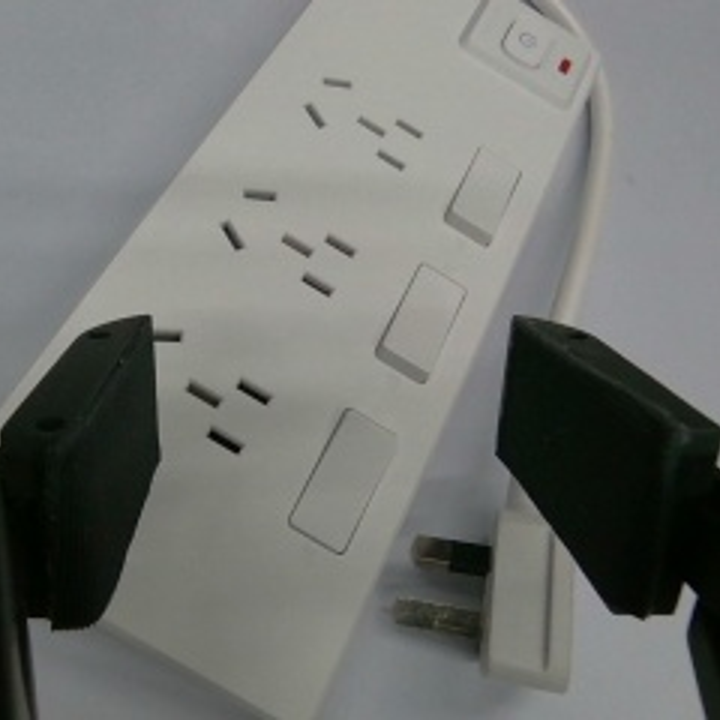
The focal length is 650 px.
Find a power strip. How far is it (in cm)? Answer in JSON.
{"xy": [316, 262], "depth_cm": 15.5}
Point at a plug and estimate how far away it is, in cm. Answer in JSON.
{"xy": [520, 622], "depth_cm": 13.1}
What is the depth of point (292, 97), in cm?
17.0
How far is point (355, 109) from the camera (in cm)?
17.3
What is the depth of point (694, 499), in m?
0.075
